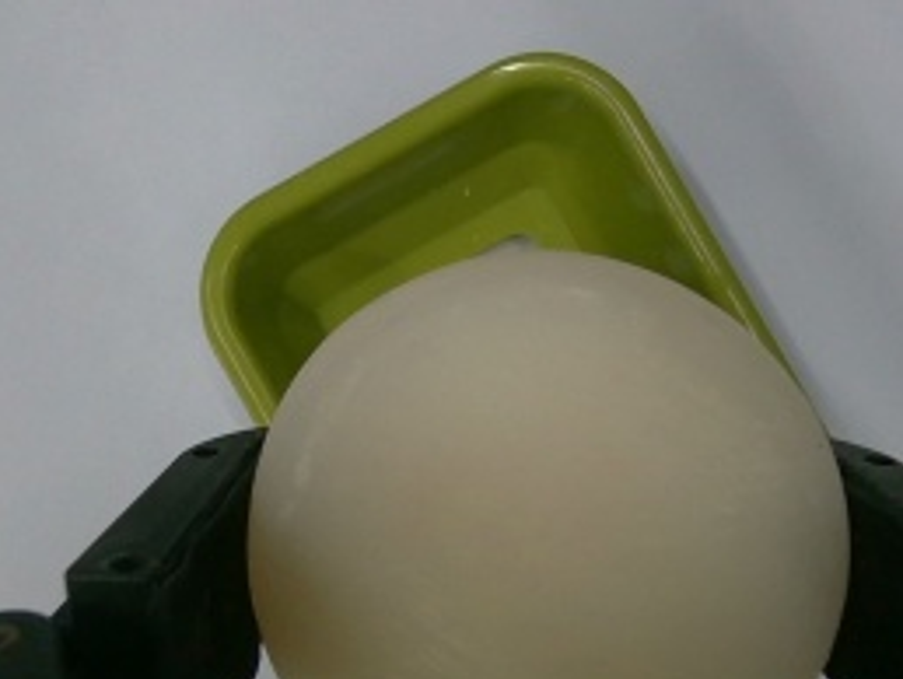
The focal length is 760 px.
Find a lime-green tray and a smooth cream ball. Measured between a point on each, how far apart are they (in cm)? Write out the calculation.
Lime-green tray: at (523, 159), depth ~ 16.2 cm
Smooth cream ball: at (551, 509), depth ~ 7.2 cm
Offset across the image ~ 6.4 cm
Depth offset = 16.2 - 7.2 = 9.0 cm
Straight-line distance = sqrt(offset across the image**2 + depth offset**2) = sqrt(6.4**2 + 9.0**2) = 11.0 cm
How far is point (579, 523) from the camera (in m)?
0.072
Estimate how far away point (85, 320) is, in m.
0.179
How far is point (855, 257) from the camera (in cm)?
17.3
